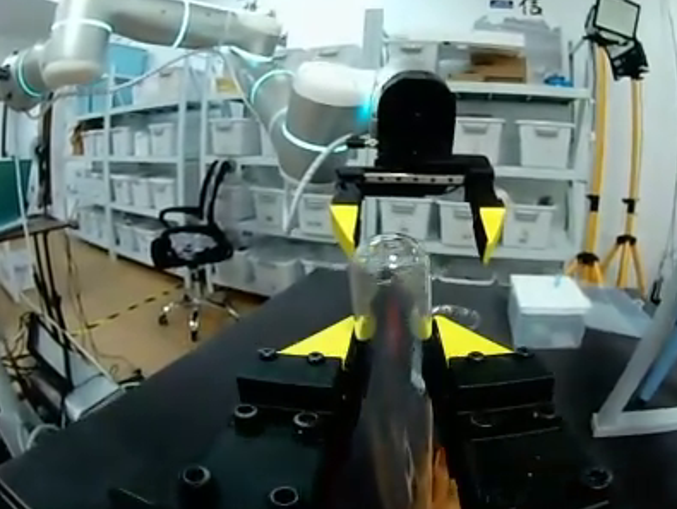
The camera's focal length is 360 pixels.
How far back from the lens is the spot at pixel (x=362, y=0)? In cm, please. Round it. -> The spot at pixel (x=362, y=0) sits about 209 centimeters away.
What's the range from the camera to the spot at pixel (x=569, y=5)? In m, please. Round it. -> I'd say 1.56 meters.
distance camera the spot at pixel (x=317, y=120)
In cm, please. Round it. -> 43 centimeters or so.
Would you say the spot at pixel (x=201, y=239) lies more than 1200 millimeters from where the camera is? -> Yes
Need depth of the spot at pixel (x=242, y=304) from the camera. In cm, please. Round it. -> 238 centimeters from the camera.
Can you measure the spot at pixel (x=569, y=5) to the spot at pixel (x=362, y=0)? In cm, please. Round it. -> About 146 centimeters, straight-line.
